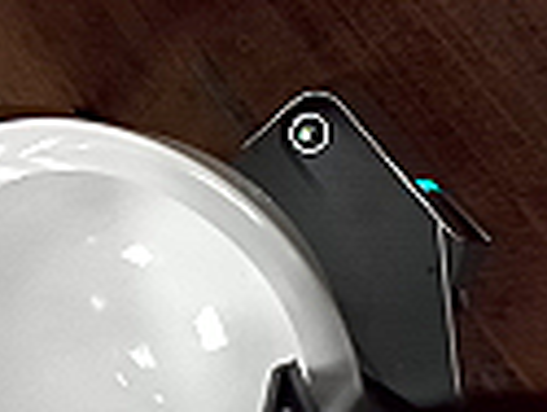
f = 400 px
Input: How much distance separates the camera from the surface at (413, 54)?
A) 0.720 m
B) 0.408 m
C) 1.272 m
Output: A
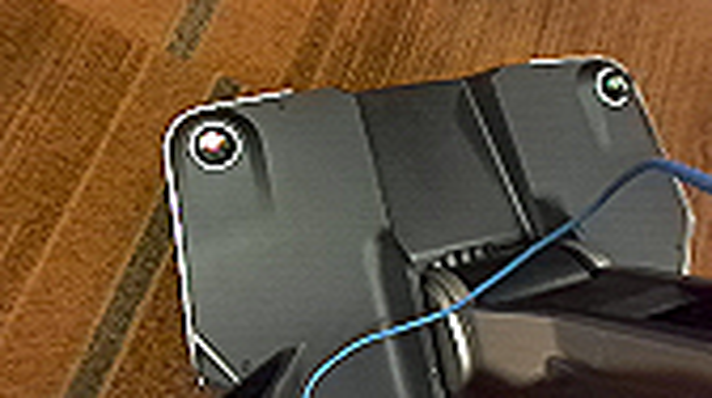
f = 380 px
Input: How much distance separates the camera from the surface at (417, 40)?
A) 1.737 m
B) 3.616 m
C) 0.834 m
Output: C
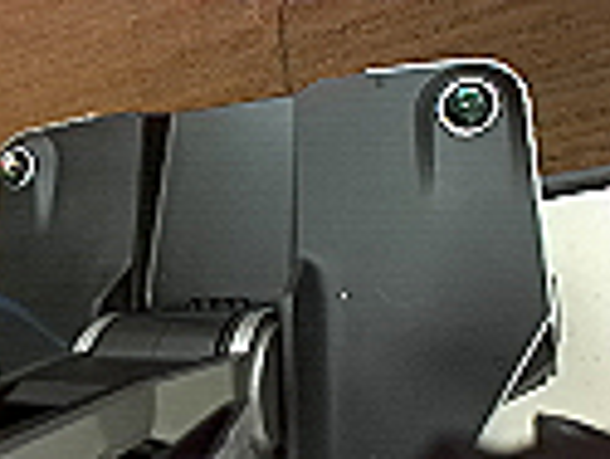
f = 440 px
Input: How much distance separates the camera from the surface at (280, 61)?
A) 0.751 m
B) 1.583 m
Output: A
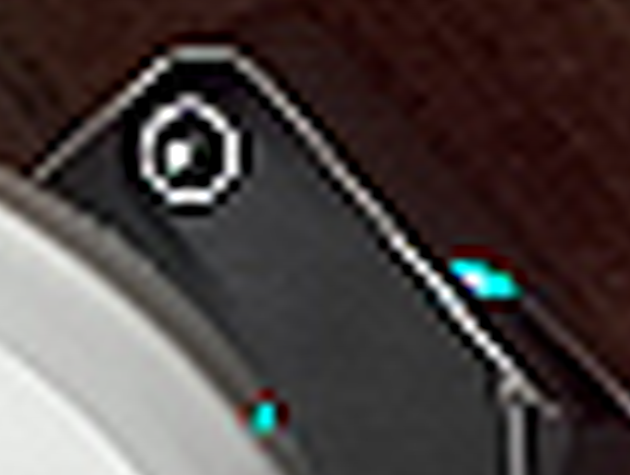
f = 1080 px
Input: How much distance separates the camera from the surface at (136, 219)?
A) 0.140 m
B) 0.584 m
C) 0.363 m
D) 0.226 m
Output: B
